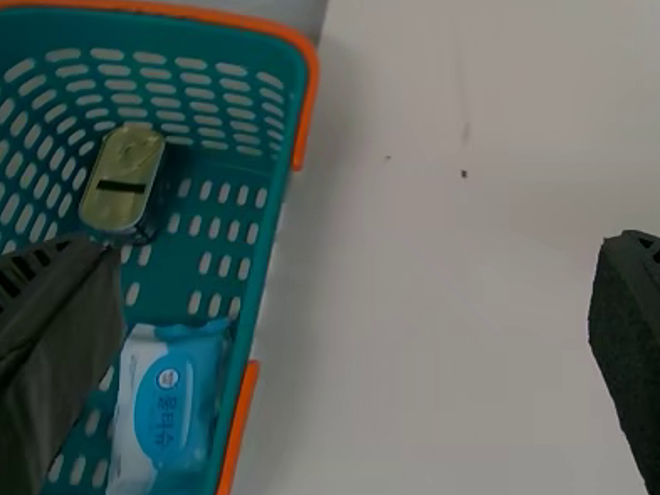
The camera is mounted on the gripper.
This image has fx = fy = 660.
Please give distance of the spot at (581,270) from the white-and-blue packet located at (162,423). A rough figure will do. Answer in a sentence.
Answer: I'd say 33 cm.
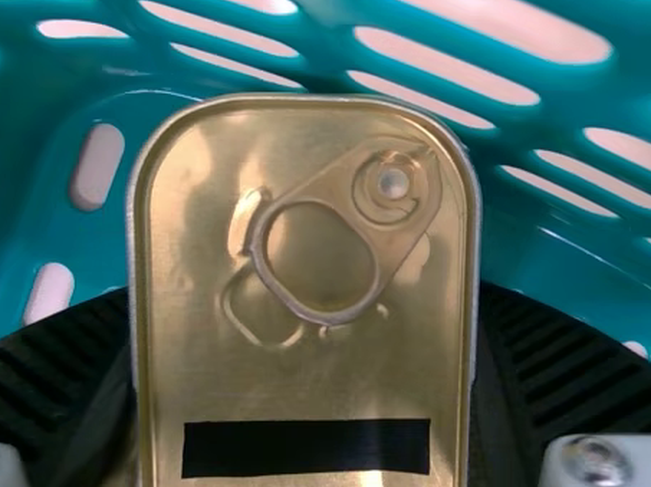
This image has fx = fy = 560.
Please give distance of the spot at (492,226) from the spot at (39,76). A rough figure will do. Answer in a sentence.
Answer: I'd say 11 cm.
